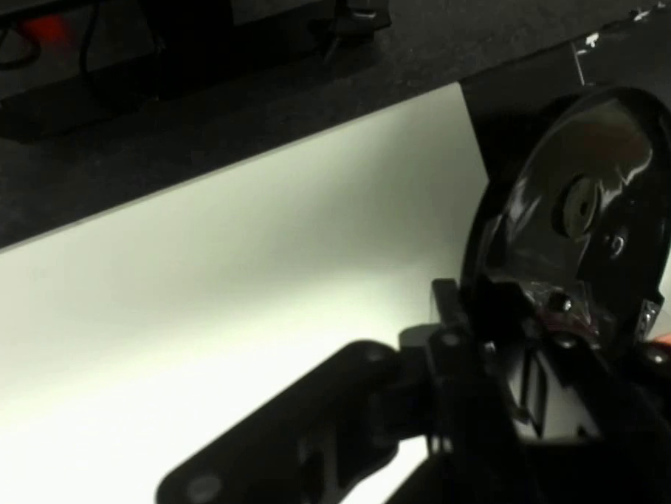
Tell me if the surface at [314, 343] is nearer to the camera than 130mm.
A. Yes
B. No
B. No
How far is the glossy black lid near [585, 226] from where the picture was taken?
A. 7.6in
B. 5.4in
A. 7.6in
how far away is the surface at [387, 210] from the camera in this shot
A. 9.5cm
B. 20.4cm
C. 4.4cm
B. 20.4cm
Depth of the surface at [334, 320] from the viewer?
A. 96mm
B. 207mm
B. 207mm
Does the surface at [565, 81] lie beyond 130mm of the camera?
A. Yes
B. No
A. Yes
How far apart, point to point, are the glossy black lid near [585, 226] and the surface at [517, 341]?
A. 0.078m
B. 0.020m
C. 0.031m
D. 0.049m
A. 0.078m
